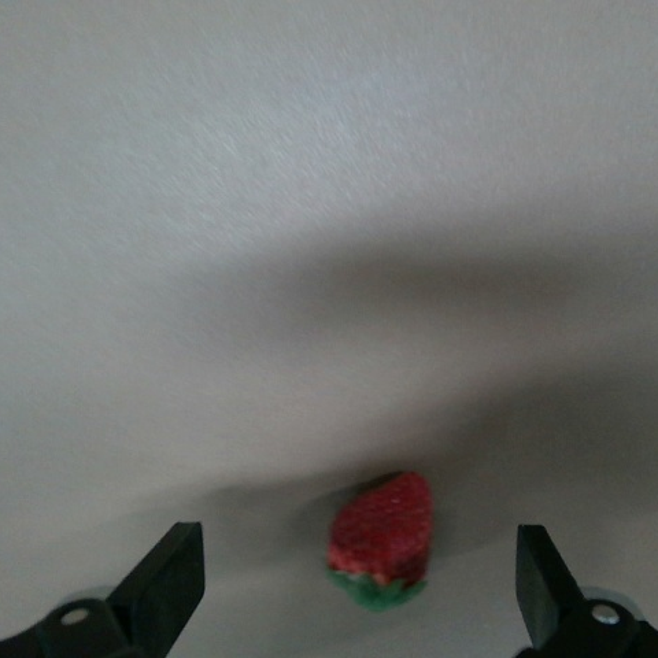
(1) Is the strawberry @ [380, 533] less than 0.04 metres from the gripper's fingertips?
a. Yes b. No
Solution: a.
